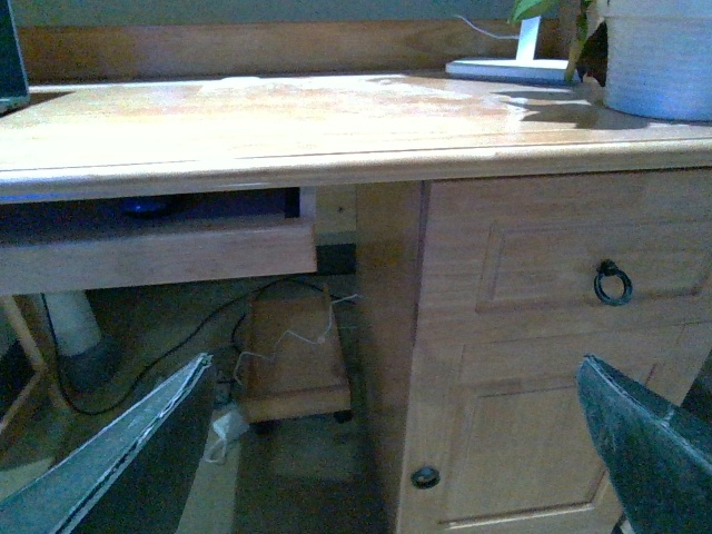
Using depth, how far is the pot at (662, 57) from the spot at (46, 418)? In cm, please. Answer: Close to 132.5 centimetres.
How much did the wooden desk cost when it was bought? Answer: I can't tell what the desk cost from a photo.
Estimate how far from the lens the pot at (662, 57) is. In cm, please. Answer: Roughly 43.7 centimetres from the viewpoint.
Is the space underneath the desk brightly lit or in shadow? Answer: The space underneath the desk is in shadow, much darker than the desktop.
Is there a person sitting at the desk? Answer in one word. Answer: No
